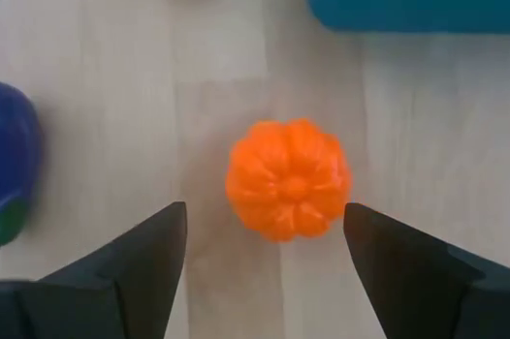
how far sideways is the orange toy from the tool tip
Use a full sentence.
The left/right displacement of the orange toy relative to the tool tip is 1.2 cm to the right.
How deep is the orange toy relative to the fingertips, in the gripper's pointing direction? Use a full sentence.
In the gripper's forward direction, the gap from the tips to the orange toy measures 1.8 cm.
